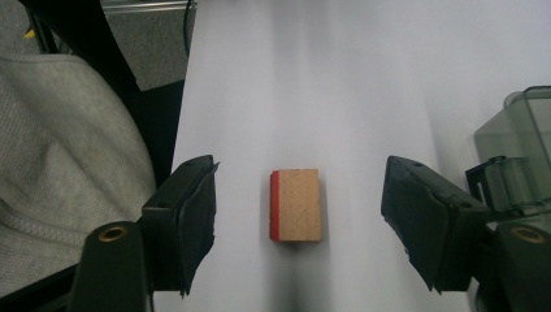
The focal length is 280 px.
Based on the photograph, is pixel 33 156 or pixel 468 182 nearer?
pixel 468 182

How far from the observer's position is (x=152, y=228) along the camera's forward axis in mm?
66

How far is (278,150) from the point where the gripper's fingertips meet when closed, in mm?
56

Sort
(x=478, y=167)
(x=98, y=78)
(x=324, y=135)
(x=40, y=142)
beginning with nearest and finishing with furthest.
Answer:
(x=478, y=167) → (x=324, y=135) → (x=40, y=142) → (x=98, y=78)

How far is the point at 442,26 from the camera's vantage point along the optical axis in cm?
18.4

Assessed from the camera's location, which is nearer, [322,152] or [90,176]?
[322,152]

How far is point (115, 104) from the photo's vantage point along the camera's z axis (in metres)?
0.273

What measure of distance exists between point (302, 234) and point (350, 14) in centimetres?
15.4

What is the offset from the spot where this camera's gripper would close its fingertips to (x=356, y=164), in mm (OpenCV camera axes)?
(37, -4, 46)

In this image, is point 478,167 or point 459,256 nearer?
point 459,256

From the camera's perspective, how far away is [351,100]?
172 millimetres

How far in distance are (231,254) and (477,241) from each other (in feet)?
0.372

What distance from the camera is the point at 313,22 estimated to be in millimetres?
196

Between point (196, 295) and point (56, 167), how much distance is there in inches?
5.09

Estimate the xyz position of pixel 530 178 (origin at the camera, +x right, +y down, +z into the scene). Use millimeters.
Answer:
(102, 9, 112)

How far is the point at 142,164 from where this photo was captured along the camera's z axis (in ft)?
0.801

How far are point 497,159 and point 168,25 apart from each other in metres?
1.176

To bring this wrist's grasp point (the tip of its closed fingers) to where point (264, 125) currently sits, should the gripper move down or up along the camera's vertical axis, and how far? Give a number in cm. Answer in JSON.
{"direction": "up", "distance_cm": 2.7}

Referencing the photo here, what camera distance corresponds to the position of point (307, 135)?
0.167 m

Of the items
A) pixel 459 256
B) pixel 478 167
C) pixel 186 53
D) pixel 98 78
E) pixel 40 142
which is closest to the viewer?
pixel 459 256

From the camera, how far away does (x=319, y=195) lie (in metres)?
0.139

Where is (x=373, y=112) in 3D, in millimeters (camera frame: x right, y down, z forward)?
(59, -26, 168)

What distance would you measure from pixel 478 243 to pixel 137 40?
1.209 meters

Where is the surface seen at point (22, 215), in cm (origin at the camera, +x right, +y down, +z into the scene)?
(-14.9, 3.5, 16.6)

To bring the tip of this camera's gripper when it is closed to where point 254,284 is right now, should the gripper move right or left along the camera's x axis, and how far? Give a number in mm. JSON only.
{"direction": "left", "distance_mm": 19}

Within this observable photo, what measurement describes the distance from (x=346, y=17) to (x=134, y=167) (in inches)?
7.90

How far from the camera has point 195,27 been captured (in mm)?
206
